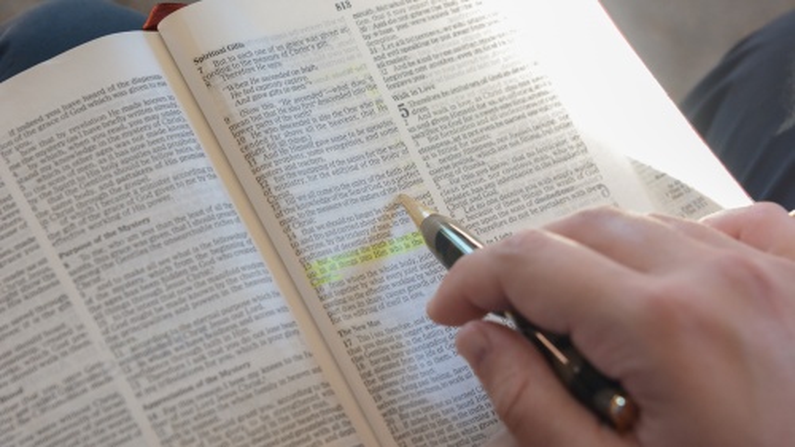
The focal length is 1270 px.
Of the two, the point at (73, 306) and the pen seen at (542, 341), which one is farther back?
The point at (73, 306)
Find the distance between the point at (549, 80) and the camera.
Roughly 65.9 centimetres
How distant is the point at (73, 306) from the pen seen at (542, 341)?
Roughly 22.2 centimetres
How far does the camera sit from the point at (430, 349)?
Roughly 59.8 centimetres
